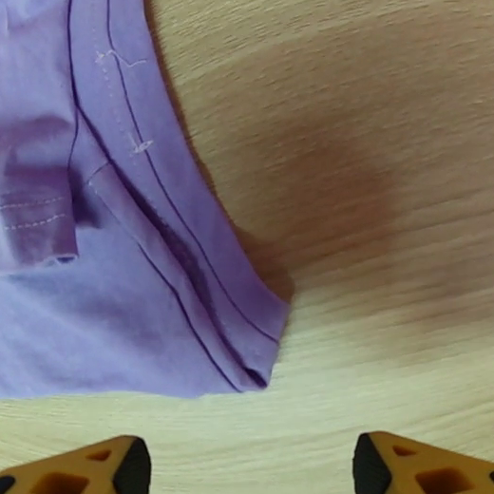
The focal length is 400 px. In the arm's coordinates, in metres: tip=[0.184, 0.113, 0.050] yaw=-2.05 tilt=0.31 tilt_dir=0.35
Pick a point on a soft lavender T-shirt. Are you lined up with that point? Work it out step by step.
Soft lavender T-shirt: pixel (66, 257)
Where the gripper would land: (282, 365)
Error right in the picture ≈ -0.078 m
Error up in the picture ≈ 0.035 m
Picture right, in the arm's axes = (cos(yaw), sin(yaw)) = (cos(-2.05), sin(-2.05)) = (-0.461, -0.887)
Picture up, in the arm's axes = (-sin(yaw), cos(yaw)) = (0.887, -0.461)
Move = error right * picture right + error up * picture up = -0.078 * (-0.461, -0.887) + 0.035 * (0.887, -0.461) = (0.067, 0.053) m
Target = tip + move = (0.184, 0.113) + (0.067, 0.053) = (0.251, 0.166) m
Distance to move = sqrt(0.067^2 + 0.053^2) = 0.085 m
Lined up (within 0.02 m)? 0.085 >= 0.02, so no
